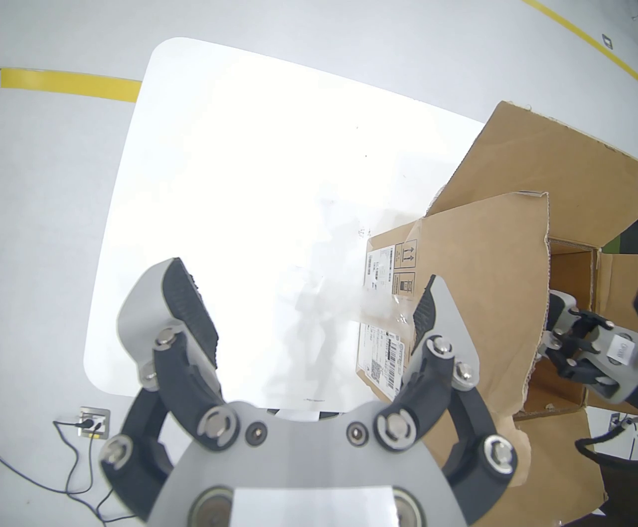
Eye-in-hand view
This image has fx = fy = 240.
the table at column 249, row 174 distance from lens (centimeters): 39
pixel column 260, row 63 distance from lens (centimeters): 40
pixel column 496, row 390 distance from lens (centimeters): 16
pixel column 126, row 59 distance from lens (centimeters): 37
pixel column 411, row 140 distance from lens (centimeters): 45
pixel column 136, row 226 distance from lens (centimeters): 36
